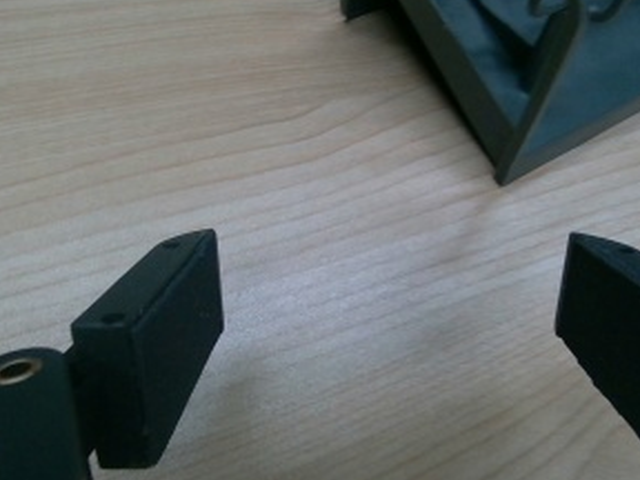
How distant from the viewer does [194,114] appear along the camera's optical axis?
159mm

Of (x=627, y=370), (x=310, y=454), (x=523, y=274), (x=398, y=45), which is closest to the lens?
(x=627, y=370)

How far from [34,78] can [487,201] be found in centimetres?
15.4

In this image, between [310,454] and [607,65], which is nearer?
[310,454]

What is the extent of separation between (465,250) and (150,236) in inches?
3.49

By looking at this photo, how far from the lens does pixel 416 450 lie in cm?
11.0

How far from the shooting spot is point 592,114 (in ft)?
0.477

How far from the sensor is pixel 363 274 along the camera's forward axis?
0.132 metres

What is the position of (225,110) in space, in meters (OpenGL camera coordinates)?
(-0.031, 0.043, -0.161)

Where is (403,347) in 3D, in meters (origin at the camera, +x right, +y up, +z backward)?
(0.021, -0.027, -0.122)

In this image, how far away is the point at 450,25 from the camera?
5.46 inches

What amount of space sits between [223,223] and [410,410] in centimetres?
7.1

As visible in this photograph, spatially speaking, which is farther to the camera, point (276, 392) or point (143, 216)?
point (143, 216)

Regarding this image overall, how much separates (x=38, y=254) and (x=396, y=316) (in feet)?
0.317

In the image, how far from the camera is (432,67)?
0.174 m

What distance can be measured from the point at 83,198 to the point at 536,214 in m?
0.134

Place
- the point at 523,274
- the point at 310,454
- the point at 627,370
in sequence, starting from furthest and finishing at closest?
the point at 523,274 → the point at 310,454 → the point at 627,370

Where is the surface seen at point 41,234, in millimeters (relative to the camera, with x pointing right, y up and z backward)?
(-76, 2, -135)

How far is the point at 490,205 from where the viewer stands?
14.4 cm

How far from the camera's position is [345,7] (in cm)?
18.3

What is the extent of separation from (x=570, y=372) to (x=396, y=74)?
0.371 ft

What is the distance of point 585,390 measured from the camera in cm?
11.6

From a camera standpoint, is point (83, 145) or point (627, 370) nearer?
point (627, 370)
